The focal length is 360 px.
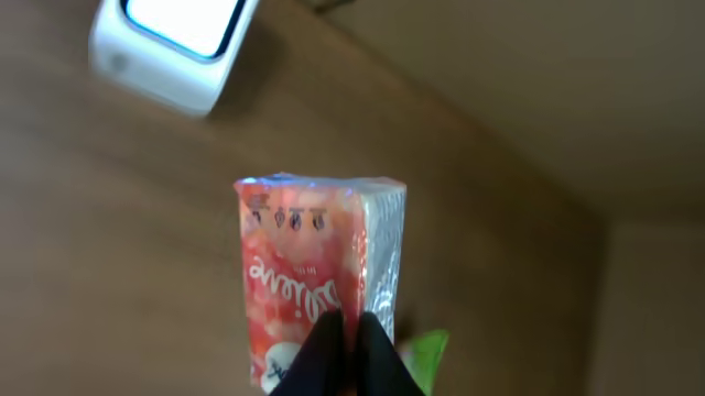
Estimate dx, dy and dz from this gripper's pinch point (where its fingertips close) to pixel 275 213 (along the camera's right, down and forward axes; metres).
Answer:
(-0.019, -0.030, 0.000)

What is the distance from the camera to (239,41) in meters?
0.27

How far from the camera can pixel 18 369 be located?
25.5 centimetres

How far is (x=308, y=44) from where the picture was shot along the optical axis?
0.39 m

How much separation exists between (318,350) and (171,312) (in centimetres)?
28.6

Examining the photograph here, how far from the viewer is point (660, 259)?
62.0 cm

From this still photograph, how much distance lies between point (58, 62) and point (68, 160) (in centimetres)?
7.7

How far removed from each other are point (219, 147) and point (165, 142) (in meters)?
0.04

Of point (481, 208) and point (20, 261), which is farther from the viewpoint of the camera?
point (481, 208)

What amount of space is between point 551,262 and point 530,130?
23.9 cm

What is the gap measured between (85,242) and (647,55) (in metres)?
0.50

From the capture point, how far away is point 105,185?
286mm

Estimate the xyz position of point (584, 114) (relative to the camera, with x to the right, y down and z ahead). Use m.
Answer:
(0.281, -0.098, 0.423)

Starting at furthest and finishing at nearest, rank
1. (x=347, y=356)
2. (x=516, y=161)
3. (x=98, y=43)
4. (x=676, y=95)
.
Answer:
(x=516, y=161) → (x=676, y=95) → (x=98, y=43) → (x=347, y=356)

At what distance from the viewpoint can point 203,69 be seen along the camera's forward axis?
26.8 cm

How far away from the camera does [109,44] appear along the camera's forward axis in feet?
0.81

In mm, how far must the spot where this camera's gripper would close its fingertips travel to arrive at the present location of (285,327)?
19

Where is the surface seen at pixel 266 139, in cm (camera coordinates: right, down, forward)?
(-8.3, -5.7, 35.5)

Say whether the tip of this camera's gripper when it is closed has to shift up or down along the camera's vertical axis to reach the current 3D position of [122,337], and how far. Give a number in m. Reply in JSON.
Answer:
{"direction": "down", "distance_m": 0.079}

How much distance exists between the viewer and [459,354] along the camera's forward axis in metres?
0.47

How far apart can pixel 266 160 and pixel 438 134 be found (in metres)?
0.24

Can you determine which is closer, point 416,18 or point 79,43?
point 79,43

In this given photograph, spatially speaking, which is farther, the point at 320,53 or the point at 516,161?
the point at 516,161

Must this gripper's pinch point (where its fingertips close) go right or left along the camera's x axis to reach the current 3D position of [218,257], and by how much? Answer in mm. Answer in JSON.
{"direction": "left", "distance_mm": 120}

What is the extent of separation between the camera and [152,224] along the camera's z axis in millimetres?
302

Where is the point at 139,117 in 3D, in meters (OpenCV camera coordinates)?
(-0.178, -0.068, 0.301)

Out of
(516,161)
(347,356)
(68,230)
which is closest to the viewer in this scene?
(347,356)
